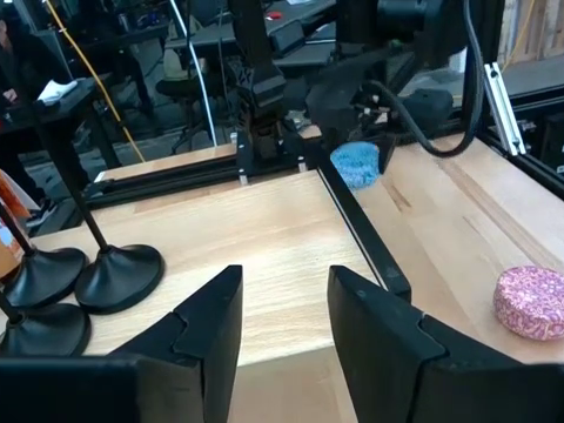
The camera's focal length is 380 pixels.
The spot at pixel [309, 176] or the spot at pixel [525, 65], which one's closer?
the spot at pixel [309, 176]
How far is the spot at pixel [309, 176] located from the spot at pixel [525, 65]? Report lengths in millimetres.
3739 mm
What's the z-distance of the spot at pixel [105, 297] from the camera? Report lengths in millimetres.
257 mm
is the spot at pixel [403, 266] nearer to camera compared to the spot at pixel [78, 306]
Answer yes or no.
no
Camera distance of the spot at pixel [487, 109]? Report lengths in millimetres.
699 mm
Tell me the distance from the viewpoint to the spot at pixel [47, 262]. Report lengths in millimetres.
287 mm
